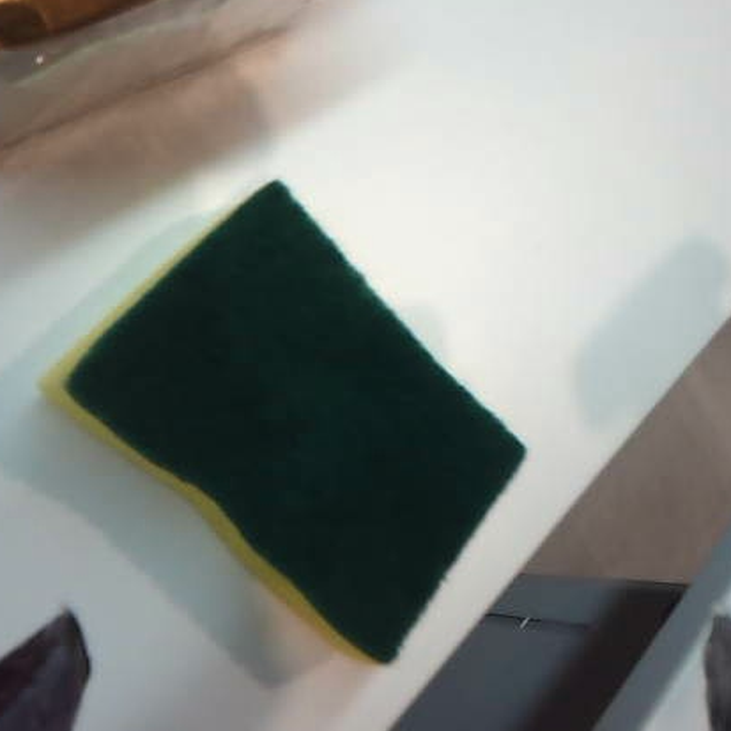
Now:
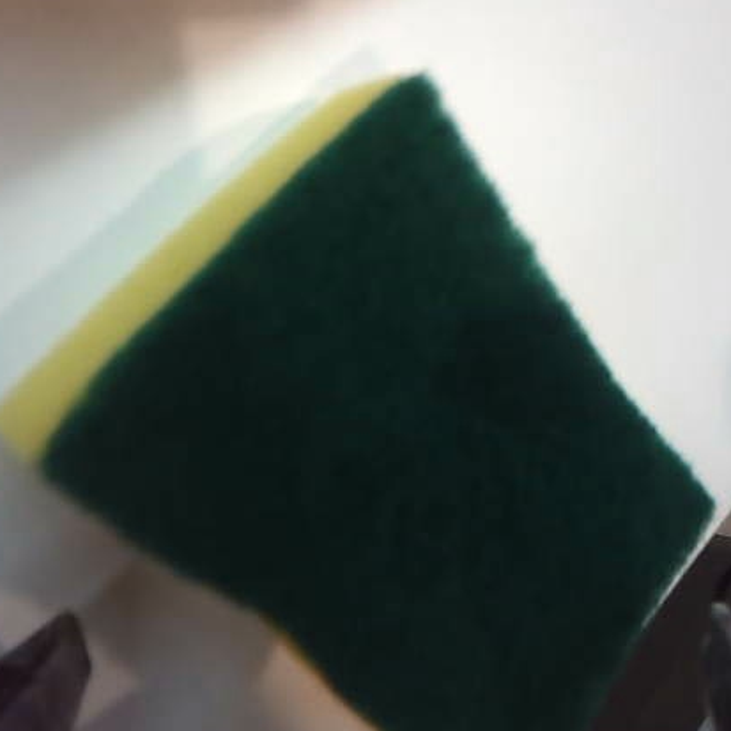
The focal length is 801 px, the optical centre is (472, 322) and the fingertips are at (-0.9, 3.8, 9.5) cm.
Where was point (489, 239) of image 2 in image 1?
[333, 272]
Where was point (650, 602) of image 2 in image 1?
[480, 512]
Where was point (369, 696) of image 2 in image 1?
[270, 547]
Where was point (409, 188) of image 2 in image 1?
[276, 243]
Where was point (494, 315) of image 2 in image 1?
[336, 315]
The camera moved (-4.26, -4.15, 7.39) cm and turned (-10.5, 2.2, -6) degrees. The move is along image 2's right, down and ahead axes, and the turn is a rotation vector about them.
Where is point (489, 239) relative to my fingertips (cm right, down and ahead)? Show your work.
Same point in image 1: (333, 272)
Lens distortion: small
With the camera's turn undone = (333, 272) rotated by (10.5, -2.2, 6) degrees = (310, 104)
Shift in x = 310 - 489 = -179 px
Pixels from centre = 310 - 472 = -162 px
Depth = (focal length · move right - pixels from centre · move ahead) / shift = (801 · (-4.26) - (-162) · 7.39) / (-179) = (-3412.26 - (-1197.18)) / (-179) = -2215.08 / (-179) = 12.4 cm
Right of the camera = (x - centre x) · depth / focal length = (489 - 472) · 12.4 / 801 = 0.3 cm
Down from the camera = (y - centre y) · depth / focal length = (239 - 322) · 12.4 / 801 = -1.3 cm
Offset = (right, down, depth) - fingertips = (0.3, -1.3, 12.4) - (-0.9, 3.8, 9.5) = (1.2, -5.1, 2.9) cm
If I closed now, would that point be between the fingertips? no
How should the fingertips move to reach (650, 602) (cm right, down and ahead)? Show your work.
Same point in image 1: (480, 512)
Lens distortion: small
With the camera's turn undone = (480, 512) rotated by (10.5, -2.2, 6) degrees = (438, 360)
Shift in y = 360 - 602 = -242 px
Pixels from centre = 360 - 322 = 38 px
Depth = (focal length · move down - pixels from centre · move ahead) / shift = (801 · (-4.15) - 38 · 7.39) / (-242) = (-3324.15 - 280.82) / (-242) = -3604.97 / (-242) = 14.9 cm
Right of the camera = (x - centre x) · depth / focal length = (650 - 472) · 14.9 / 801 = 3.3 cm
Down from the camera = (y - centre y) · depth / focal length = (602 - 322) · 14.9 / 801 = 5.2 cm
Offset = (right, down, depth) - fingertips = (3.3, 5.2, 14.9) - (-0.9, 3.8, 9.5) = (4.2, 1.4, 5.4) cm
If I closed now, would that point be between the fingertips? no
